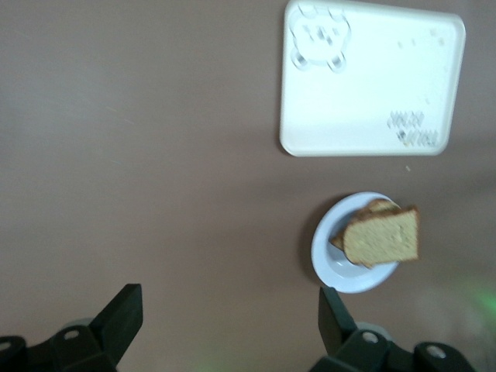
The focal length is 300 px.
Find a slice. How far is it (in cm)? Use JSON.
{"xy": [383, 236], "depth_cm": 57.3}
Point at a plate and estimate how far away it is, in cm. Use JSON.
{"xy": [350, 278], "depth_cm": 64.1}
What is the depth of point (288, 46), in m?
0.522
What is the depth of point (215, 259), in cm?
58.0
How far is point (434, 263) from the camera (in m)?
0.728
